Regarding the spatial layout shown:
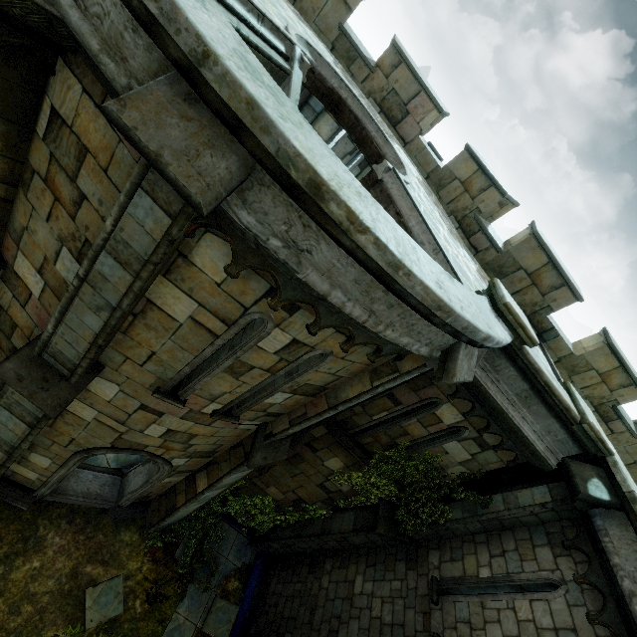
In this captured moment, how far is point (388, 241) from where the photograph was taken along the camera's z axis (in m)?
2.68

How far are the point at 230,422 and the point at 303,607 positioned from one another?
6536mm

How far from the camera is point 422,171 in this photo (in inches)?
391

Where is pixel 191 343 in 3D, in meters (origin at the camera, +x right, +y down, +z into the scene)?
(-1.68, 0.34, 4.21)

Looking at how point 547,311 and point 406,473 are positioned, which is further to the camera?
point 547,311

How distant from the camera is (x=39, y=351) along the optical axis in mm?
4465

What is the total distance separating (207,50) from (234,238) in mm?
1397

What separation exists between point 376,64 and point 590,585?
12830mm

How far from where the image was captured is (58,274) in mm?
4148

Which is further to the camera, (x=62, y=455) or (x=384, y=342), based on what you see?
(x=62, y=455)

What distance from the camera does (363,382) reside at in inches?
202

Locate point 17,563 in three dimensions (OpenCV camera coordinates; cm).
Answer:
(-684, 558, 724)

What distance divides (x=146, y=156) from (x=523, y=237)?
28.6ft

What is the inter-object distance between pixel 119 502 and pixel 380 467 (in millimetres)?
6955

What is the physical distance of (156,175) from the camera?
265cm

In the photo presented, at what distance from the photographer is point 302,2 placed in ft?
26.5

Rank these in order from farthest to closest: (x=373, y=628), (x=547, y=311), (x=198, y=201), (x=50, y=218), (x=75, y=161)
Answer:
1. (x=547, y=311)
2. (x=373, y=628)
3. (x=50, y=218)
4. (x=75, y=161)
5. (x=198, y=201)

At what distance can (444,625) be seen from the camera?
635 cm

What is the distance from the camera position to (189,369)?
14.8 ft

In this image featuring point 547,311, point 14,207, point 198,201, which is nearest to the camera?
point 198,201

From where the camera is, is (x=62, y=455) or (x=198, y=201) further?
(x=62, y=455)

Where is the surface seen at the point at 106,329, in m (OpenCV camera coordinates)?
(-2.53, 0.14, 3.80)

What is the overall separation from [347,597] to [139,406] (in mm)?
7215
